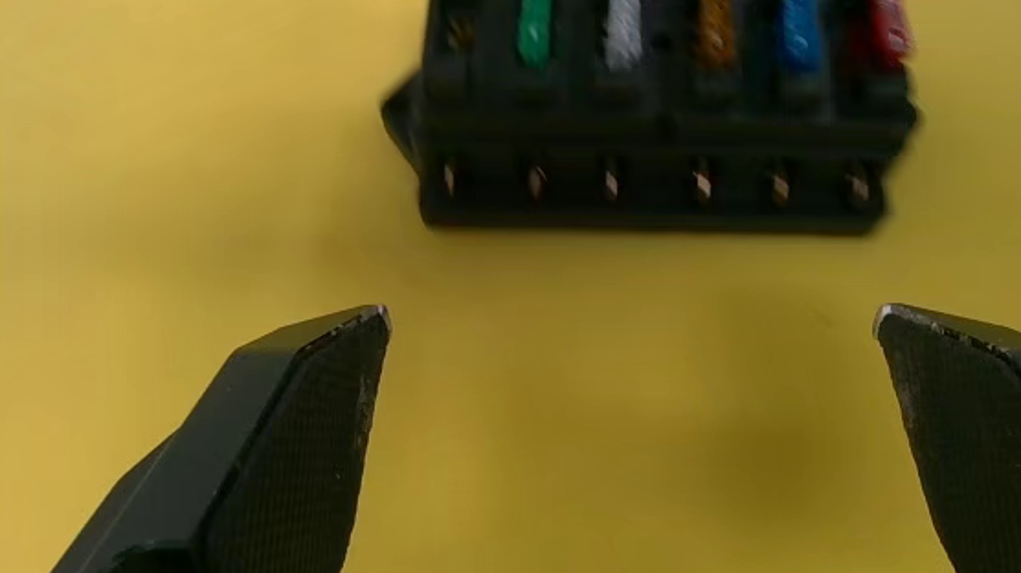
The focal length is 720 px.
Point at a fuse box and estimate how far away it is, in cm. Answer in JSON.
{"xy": [661, 109], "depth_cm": 12.7}
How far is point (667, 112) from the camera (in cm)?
12.7
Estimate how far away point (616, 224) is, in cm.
14.1
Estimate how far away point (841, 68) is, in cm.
13.0
